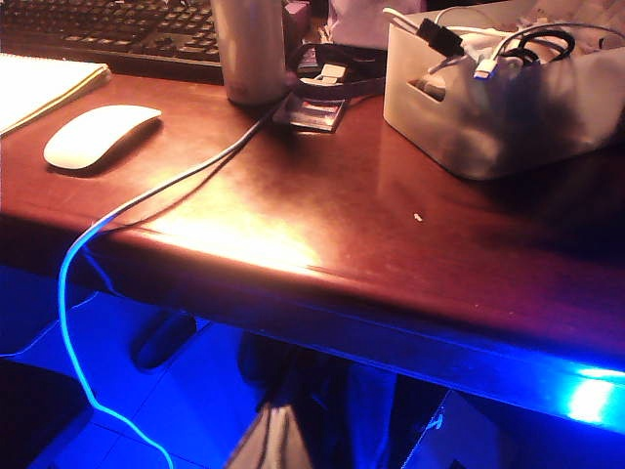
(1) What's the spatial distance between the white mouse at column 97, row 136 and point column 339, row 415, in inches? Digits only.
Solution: 21.2
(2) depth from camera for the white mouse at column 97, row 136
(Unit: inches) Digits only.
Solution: 15.4
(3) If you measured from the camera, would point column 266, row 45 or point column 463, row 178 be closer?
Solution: point column 463, row 178
